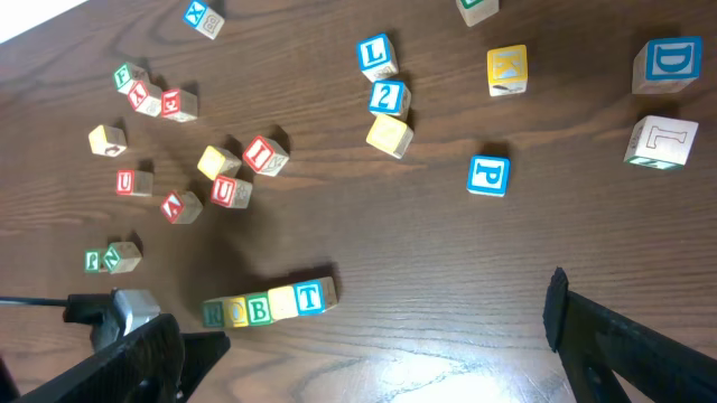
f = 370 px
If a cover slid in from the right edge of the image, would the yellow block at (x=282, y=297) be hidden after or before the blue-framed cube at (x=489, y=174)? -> after
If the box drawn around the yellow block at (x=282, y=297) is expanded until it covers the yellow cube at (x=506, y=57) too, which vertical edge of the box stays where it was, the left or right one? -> left
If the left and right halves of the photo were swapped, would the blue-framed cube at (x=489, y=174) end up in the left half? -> yes
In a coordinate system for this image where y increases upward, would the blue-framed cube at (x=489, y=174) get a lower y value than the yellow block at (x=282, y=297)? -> no
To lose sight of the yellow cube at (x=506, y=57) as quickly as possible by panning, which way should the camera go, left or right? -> left
